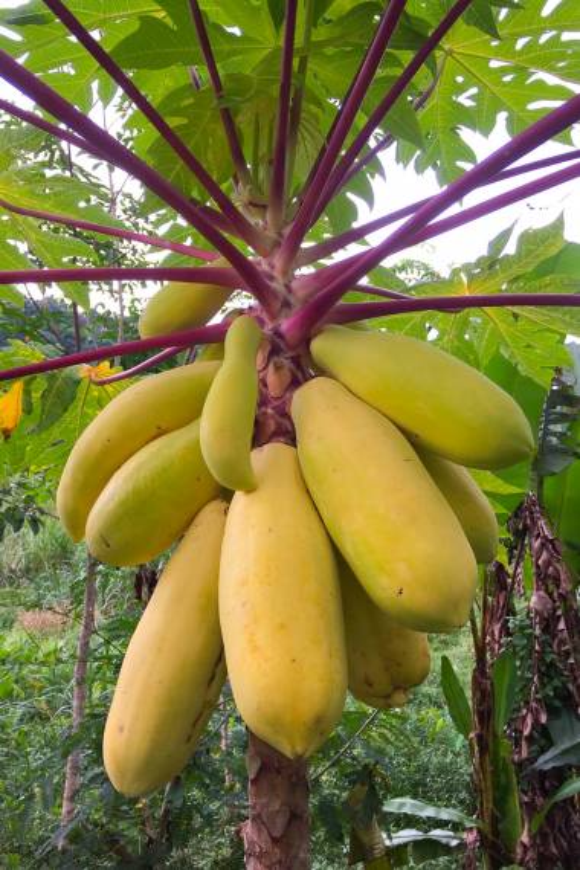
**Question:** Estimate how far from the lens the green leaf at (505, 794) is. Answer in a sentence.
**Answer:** The green leaf at (505, 794) is at a depth of 108.0 in.

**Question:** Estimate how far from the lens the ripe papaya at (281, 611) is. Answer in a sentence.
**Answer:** The ripe papaya at (281, 611) is at a depth of 43.1 in.

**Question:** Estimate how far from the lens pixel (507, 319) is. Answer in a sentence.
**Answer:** Pixel (507, 319) is at a depth of 66.3 in.

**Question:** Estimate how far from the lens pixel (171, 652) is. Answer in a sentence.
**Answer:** Pixel (171, 652) is at a depth of 46.3 in.

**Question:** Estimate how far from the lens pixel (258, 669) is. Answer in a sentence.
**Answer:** Pixel (258, 669) is at a depth of 42.4 in.

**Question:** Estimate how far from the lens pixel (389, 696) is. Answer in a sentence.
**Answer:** Pixel (389, 696) is at a depth of 49.5 in.

